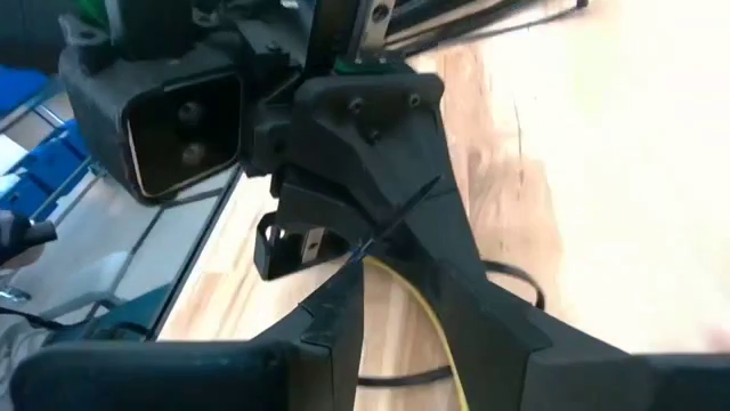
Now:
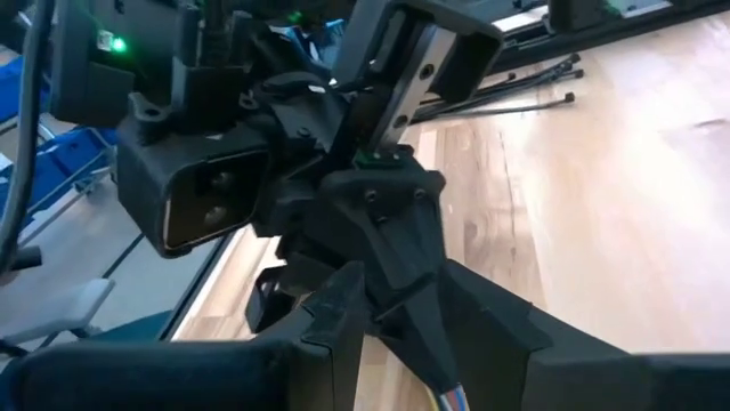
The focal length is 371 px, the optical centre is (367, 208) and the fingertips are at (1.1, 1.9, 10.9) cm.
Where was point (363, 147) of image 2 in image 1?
[342, 56]
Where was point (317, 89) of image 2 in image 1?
[290, 4]
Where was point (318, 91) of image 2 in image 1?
[292, 7]
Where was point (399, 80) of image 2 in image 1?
out of view
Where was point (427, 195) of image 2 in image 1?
[424, 103]
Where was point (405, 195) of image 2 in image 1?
[398, 102]
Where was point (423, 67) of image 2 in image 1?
out of view
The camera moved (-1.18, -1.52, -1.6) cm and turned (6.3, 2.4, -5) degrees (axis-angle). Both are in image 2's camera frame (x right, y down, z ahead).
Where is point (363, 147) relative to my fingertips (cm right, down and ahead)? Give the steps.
Match in image 1: (342, 56)
Lens distortion: small
With the camera's turn undone = (342, 56) rotated by (-6.3, -2.4, 5) degrees = (339, 99)
Shift in y = 99 − 147 = -48 px
Pixels from centre = 99 − 208 = -109 px
Depth = (focal length × move down − pixels from centre × move ahead) / shift = (371 × (-1.52) − (-109) × (-1.6)) / (-48) = (-563.92 − 174.4) / (-48) = -738.32 / (-48) = 15.4 cm
Right of the camera = (x − centre x) × depth / focal length = (363 − 367) × 15.4 / 371 = -0.2 cm
Down from the camera = (y − centre y) × depth / focal length = (147 − 208) × 15.4 / 371 = -2.5 cm
From the fingertips = (right, down, depth) − fingertips = (-0.2, -2.5, 15.4) − (1.1, 1.9, 10.9) = (-1.3, -4.4, 4.5) cm
Between the fingers? no
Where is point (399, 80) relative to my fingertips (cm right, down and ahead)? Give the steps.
Match in image 1: out of view, so can't triangulate
Depth by eye ≈ 13.2 cm
Right of the camera = (x − centre x) × depth / focal length = (399 − 367) × 13.2 / 371 = 1.1 cm
Down from the camera = (y − centre y) × depth / focal length = (80 − 208) × 13.2 / 371 = -4.6 cm
From the fingertips = (right, down, depth) − fingertips = (1.1, -4.6, 13.2) − (1.1, 1.9, 10.9) = (0.0, -6.5, 2.3) cm
Between the fingers? no
